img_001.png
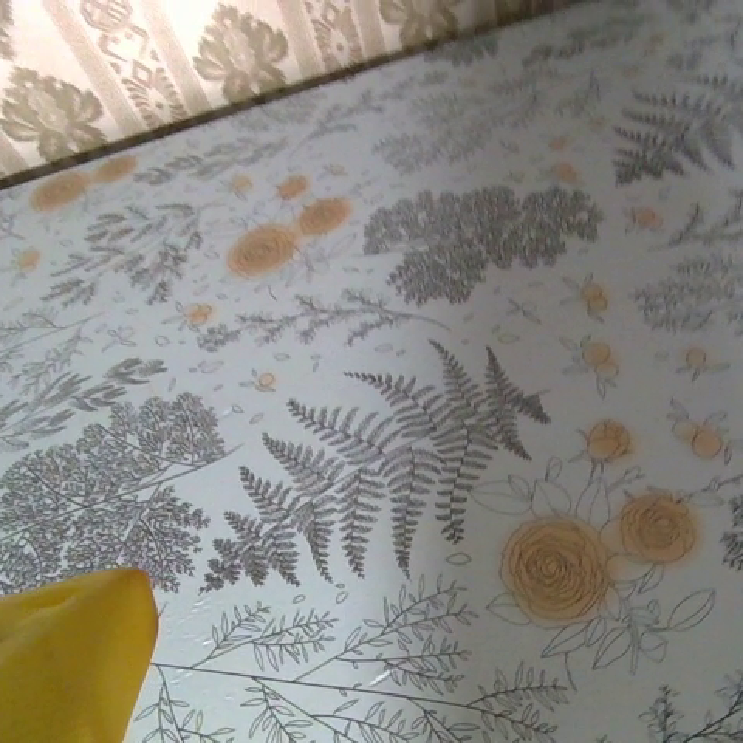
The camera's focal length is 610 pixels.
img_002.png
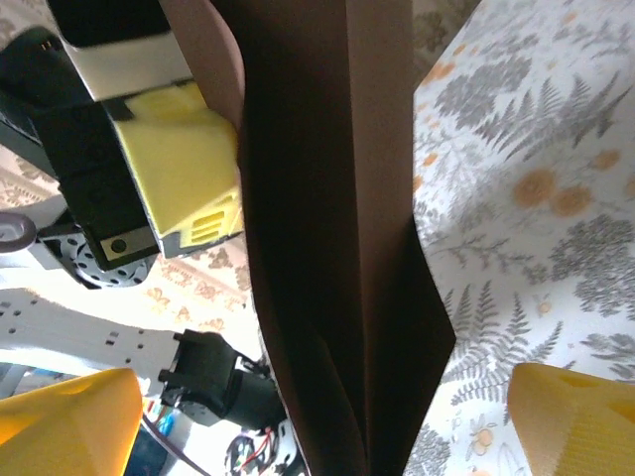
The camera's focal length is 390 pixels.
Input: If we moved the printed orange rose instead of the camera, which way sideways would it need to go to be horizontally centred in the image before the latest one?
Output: left
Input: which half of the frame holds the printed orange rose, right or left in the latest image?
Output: right
